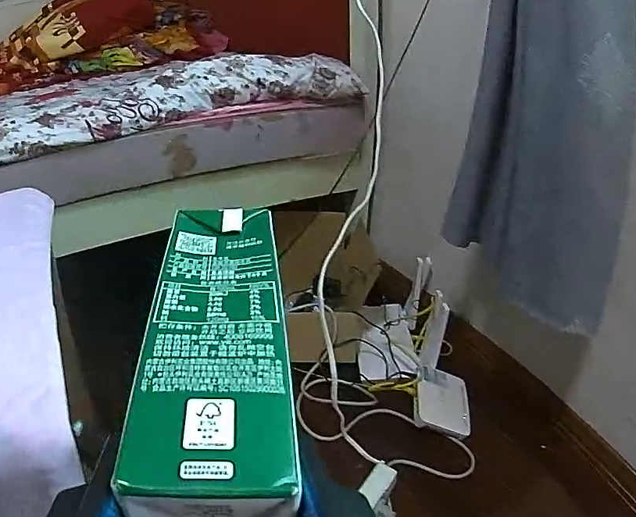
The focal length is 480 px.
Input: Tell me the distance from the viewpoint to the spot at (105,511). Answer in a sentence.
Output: The spot at (105,511) sits about 77 millimeters away.
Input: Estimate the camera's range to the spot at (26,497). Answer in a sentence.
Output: It's roughly 225 millimeters from the lens.
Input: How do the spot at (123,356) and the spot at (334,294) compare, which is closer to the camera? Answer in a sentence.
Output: It looks like the spot at (123,356) is nearer.
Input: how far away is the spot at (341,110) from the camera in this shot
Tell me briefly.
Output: 1001 millimeters.
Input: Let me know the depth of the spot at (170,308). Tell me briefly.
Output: Approximately 131 millimeters.
